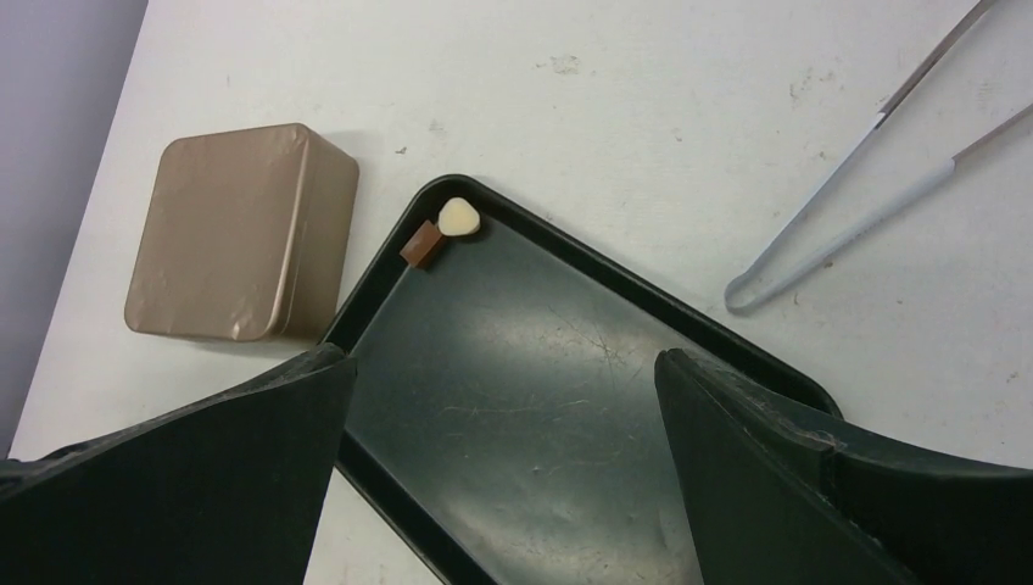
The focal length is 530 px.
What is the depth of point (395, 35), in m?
0.508
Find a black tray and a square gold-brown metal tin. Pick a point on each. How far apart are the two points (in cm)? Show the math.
Black tray: at (503, 456), depth: about 37.7 cm
Square gold-brown metal tin: at (252, 200), depth: about 43.7 cm
Offset across the image: about 28.5 cm
Depth offset = 43.7 - 37.7 = 6.0 cm
Total distance = sqrt(offset across the image^2 + depth offset^2) = sqrt(28.5^2 + 6.0^2) = 29.1 cm
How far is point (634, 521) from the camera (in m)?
0.336
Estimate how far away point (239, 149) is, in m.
0.457
